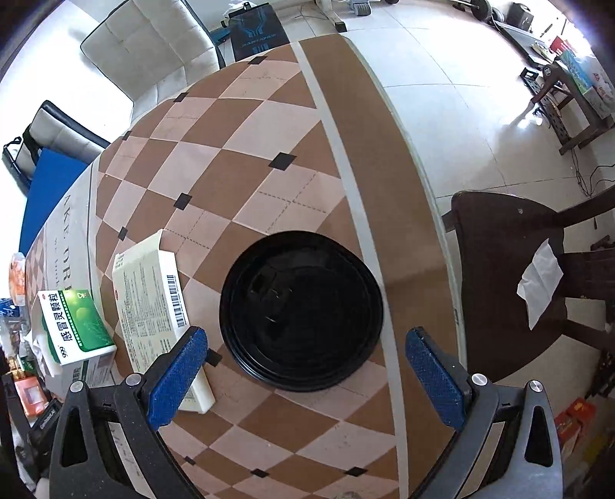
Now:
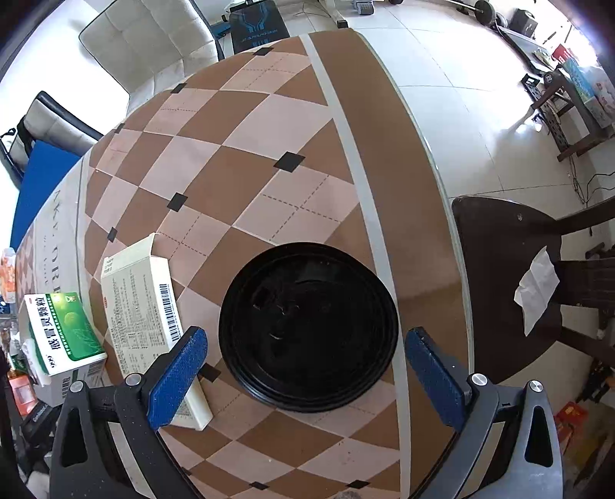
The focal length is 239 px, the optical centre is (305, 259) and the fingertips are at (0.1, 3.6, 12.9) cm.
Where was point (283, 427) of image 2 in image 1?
[281, 410]
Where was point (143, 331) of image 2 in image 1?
[151, 319]
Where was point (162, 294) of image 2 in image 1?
[169, 284]
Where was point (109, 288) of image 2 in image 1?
[120, 282]
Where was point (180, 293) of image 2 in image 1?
[186, 283]
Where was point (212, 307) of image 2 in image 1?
[214, 294]
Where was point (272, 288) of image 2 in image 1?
[267, 274]
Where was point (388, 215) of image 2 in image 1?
[374, 206]
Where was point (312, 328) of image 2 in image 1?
[304, 310]
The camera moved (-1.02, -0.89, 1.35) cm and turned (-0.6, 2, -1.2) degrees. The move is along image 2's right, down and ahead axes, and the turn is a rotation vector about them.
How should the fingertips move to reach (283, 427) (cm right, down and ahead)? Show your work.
Match in image 1: (281, 410)
Lens distortion: too large to triangulate
Depth ~ 13.9 cm
Right of the camera ~ -1.6 cm
Down from the camera ~ 12.1 cm
From the fingertips = (right, down, depth) - fingertips = (-1.6, 12.1, 13.9) - (0.1, 3.6, 12.9) = (-1.7, 8.5, 1.0) cm
Would the fingertips close on that exact spot? no
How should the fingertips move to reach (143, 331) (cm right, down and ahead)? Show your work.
Match in image 1: (151, 319)
Lens distortion: too large to triangulate
Depth ~ 13.8 cm
Right of the camera ~ -11.8 cm
Down from the camera ~ 5.2 cm
From the fingertips = (right, down, depth) - fingertips = (-11.8, 5.2, 13.8) - (0.1, 3.6, 12.9) = (-11.9, 1.6, 0.9) cm
Would the fingertips close on that exact spot? no
